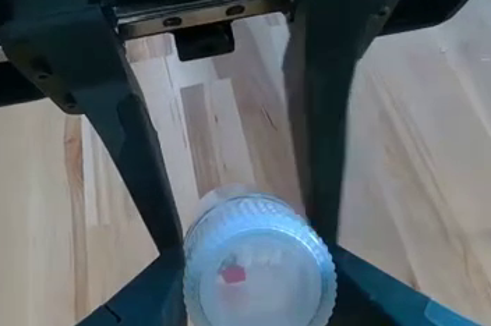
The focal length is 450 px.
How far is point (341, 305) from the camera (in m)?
0.09
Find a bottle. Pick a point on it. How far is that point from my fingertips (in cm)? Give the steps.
Where the fingertips would meet: at (258, 263), depth: about 10.9 cm
Bottle: at (257, 279), depth: about 9.0 cm
Ahead = object depth - fingertip depth = 9.0 - 10.9 = -1.9 cm
Right of the fingertips: about -0.2 cm
Down from the fingertips: about 0.0 cm
Distance = sqrt(ahead^2 + right^2 + down^2) = sqrt((-1.9)^2 + (-0.2)^2 + 0.0^2) = 1.9 cm
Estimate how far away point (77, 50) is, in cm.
12.1
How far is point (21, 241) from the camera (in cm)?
34.0
